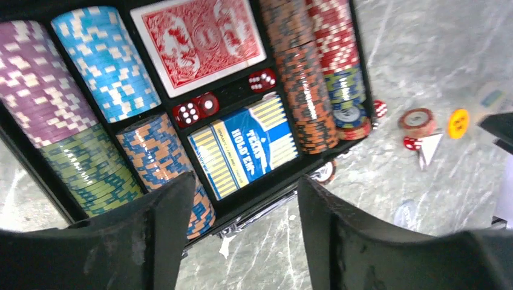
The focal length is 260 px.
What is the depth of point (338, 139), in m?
0.278
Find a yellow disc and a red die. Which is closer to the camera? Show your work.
Yellow disc: at (460, 117), depth ≈ 41.8 cm
Red die: at (262, 78), depth ≈ 23.1 cm
Depths: 23.1 < 41.8
Answer: red die
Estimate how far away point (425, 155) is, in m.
0.391
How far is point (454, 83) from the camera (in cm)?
39.8
